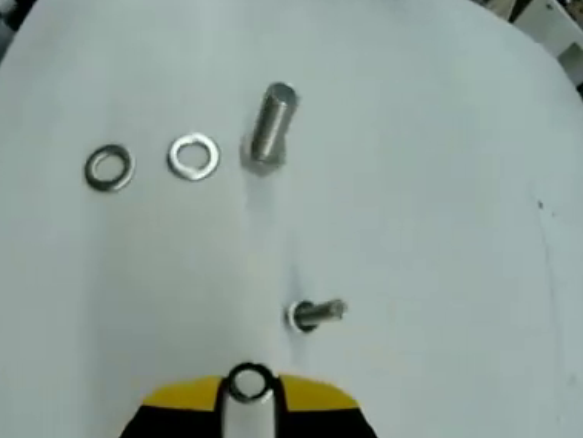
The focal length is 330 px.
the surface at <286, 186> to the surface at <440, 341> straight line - 6 inches
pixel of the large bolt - <271, 126>
